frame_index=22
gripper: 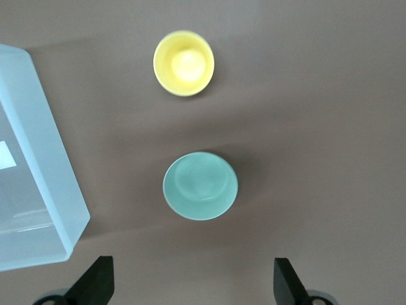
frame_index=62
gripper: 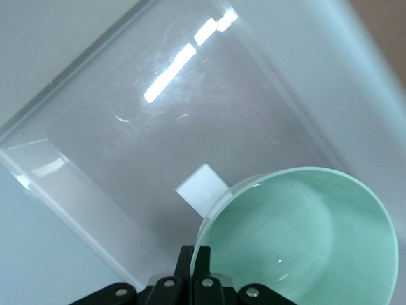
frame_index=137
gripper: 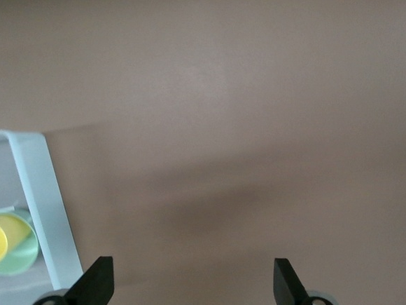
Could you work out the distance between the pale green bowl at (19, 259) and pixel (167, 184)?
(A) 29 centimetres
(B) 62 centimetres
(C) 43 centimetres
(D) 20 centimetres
(A)
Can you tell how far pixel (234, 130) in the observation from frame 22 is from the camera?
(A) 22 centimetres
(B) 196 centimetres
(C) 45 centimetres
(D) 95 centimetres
(C)
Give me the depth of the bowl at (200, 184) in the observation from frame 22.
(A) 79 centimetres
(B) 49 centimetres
(B)
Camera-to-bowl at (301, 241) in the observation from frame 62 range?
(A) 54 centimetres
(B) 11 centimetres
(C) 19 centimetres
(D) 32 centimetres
(C)
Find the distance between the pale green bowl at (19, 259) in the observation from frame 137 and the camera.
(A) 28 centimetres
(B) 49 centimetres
(B)
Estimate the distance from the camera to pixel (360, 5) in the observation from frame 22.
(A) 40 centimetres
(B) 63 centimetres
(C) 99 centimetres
(A)
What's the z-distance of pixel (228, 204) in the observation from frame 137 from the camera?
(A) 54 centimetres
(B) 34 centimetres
(A)
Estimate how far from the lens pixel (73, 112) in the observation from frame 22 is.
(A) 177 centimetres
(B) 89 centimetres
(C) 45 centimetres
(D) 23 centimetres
(C)
